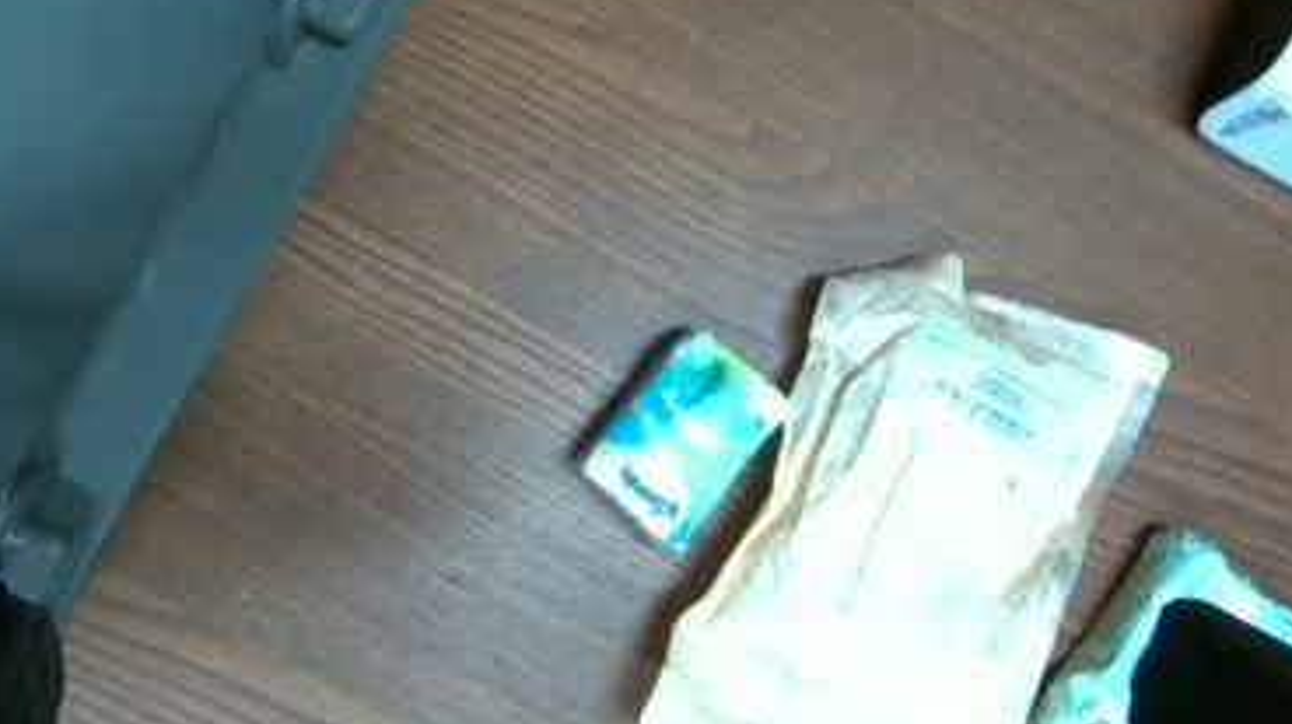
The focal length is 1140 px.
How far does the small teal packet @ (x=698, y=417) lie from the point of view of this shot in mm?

440 millimeters

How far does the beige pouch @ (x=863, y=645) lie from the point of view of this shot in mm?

436 millimeters

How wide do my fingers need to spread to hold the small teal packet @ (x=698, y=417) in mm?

51 millimeters

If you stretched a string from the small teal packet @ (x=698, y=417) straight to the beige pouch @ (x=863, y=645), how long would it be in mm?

108 millimeters

